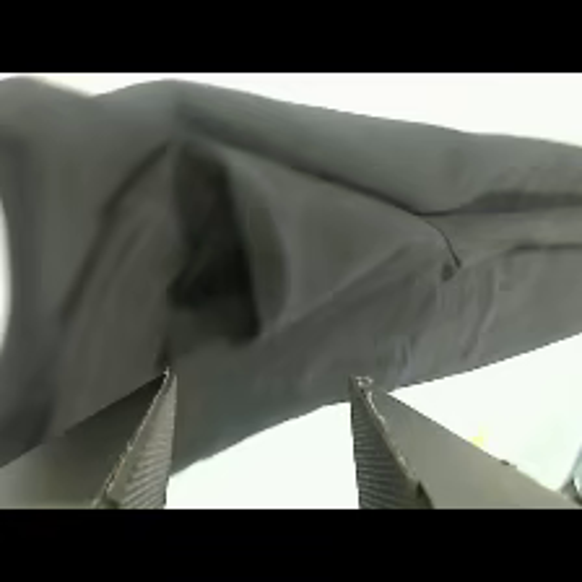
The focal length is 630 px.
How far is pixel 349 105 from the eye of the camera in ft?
0.97

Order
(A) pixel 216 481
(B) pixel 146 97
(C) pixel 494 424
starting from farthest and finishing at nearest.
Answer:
1. (C) pixel 494 424
2. (A) pixel 216 481
3. (B) pixel 146 97

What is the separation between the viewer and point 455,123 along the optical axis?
35.0cm

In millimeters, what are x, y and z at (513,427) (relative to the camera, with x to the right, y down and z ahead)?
(229, 120, 591)

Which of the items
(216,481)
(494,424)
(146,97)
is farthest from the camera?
(494,424)

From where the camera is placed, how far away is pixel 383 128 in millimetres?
316

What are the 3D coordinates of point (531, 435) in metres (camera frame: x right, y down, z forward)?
(0.263, 0.136, 0.630)

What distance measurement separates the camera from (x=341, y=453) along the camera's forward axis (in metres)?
0.42

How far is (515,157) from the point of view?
0.40m

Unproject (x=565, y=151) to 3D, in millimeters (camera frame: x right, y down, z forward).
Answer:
(201, -102, 427)

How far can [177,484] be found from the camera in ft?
1.10

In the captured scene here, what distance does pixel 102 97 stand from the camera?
222 mm

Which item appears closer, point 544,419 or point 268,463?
point 268,463

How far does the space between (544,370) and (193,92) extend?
1.521 feet

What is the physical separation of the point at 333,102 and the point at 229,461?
0.660ft

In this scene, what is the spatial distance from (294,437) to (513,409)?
28.1cm

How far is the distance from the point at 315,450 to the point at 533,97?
26.0cm

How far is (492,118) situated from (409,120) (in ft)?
0.24

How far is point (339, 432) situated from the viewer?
1.349 ft

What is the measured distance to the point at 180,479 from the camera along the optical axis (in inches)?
13.16

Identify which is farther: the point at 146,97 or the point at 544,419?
the point at 544,419

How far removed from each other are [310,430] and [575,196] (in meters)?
0.26

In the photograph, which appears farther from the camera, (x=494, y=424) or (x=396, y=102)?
(x=494, y=424)
